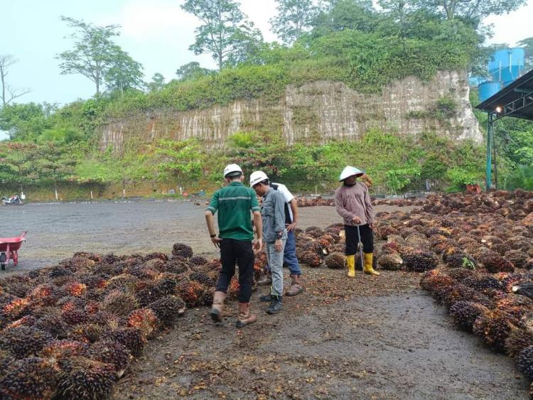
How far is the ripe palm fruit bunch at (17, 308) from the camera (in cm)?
410.5
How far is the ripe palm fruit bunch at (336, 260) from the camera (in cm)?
657.0
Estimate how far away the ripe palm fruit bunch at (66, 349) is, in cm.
293.9
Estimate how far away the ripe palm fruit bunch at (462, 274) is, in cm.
487.9
